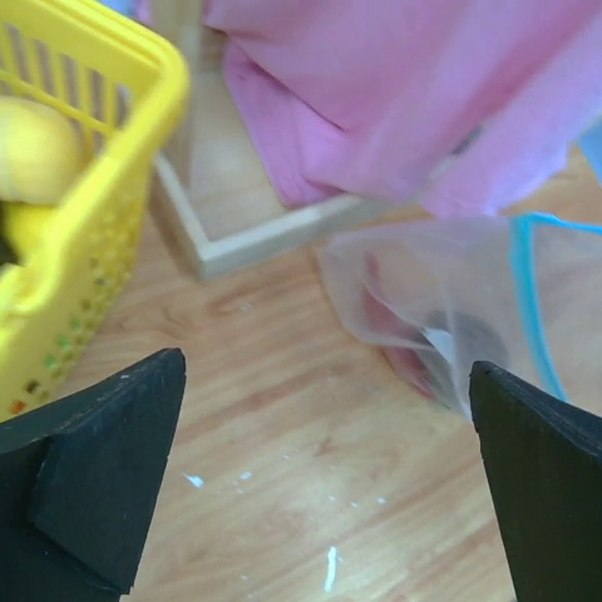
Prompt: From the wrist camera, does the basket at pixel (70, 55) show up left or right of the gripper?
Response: left

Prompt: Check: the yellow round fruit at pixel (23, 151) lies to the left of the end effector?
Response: Yes

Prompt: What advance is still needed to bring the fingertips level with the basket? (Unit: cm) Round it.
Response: 19

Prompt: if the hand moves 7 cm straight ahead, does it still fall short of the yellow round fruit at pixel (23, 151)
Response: Yes

